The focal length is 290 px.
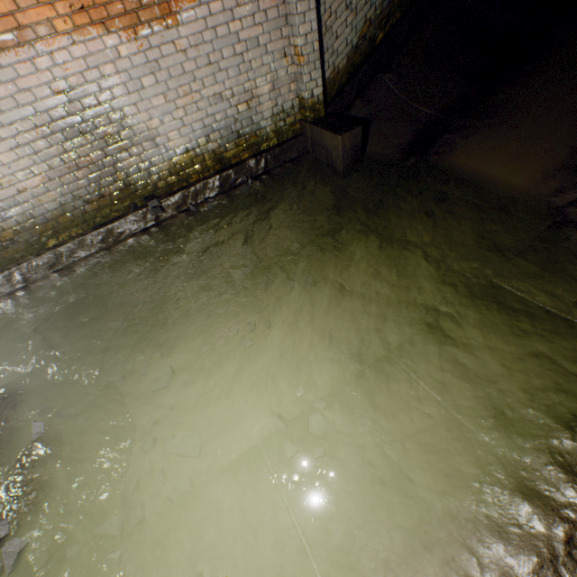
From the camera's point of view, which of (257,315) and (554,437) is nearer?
(554,437)

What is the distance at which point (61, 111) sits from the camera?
9.27ft

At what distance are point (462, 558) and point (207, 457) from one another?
5.66 ft

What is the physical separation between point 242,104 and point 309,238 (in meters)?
1.88

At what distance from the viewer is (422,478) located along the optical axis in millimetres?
1754

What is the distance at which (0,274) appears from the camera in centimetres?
329

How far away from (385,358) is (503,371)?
816 millimetres

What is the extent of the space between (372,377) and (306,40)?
3.77 meters

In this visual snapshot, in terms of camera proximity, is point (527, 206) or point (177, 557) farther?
point (527, 206)

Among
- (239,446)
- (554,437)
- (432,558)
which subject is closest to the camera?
(432,558)

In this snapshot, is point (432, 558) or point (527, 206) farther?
point (527, 206)

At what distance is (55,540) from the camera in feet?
6.31

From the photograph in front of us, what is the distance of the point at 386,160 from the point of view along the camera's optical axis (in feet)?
12.7

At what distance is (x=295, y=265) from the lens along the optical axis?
3.42 m

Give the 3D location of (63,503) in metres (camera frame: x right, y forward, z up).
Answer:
(-1.55, 1.99, -1.48)

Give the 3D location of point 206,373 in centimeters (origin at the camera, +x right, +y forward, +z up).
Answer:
(-79, 277, -82)

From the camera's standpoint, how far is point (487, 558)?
1361 millimetres

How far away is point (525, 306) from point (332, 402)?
183 centimetres

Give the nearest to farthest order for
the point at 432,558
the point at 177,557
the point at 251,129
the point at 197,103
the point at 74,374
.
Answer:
the point at 432,558 < the point at 177,557 < the point at 74,374 < the point at 197,103 < the point at 251,129

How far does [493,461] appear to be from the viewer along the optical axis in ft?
5.55

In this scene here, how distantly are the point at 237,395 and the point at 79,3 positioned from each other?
3.65 metres

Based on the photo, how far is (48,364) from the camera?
277 centimetres

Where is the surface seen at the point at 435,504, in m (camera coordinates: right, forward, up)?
(0.83, 1.62, -1.22)
